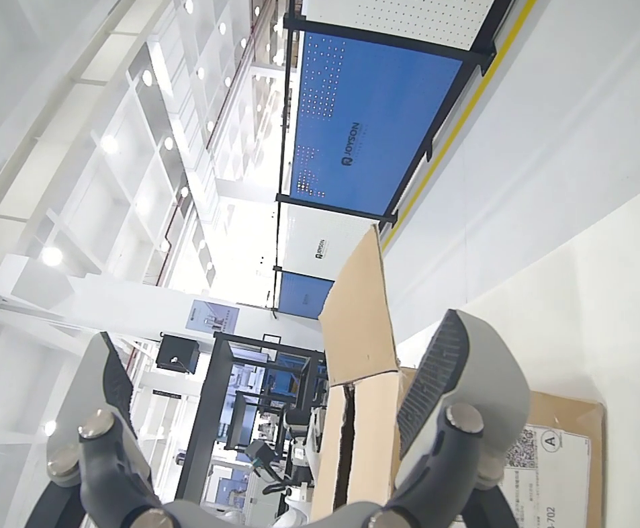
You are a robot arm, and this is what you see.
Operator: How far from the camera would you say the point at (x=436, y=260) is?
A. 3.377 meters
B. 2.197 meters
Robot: B
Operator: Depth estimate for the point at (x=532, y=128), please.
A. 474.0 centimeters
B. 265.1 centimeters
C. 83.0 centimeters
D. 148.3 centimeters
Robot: D
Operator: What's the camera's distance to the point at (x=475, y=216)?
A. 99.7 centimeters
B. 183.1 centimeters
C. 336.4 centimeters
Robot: B
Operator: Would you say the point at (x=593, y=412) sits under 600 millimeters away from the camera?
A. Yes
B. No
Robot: A
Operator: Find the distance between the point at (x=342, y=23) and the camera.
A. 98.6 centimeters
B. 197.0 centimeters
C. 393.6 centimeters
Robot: B
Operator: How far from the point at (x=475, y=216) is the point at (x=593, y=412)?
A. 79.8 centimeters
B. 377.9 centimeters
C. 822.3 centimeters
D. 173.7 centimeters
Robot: D
